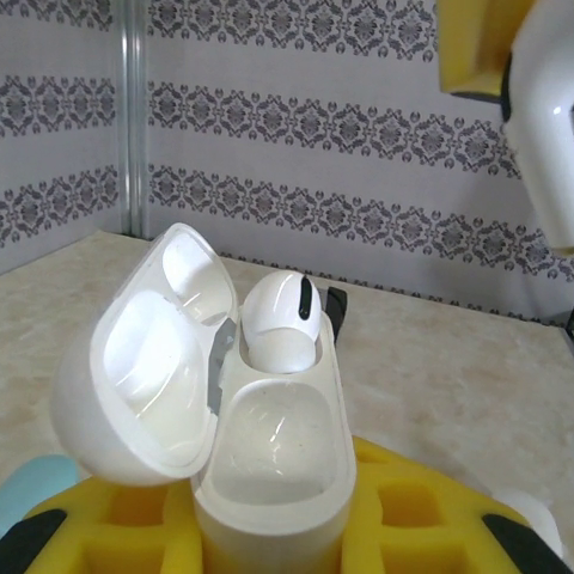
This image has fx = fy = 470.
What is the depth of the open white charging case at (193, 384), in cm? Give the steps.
True size ~ 3.8 cm
Endpoints: (97, 321), (353, 489)
Apparent size = sqrt((353 - 97)**2 + (489 - 321)**2) = 306 px
Depth = focal length * true size / apparent size = 470 * 3.8 / 306 = 5.8 cm
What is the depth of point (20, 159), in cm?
59.9
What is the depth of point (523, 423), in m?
0.43
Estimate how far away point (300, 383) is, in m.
0.07
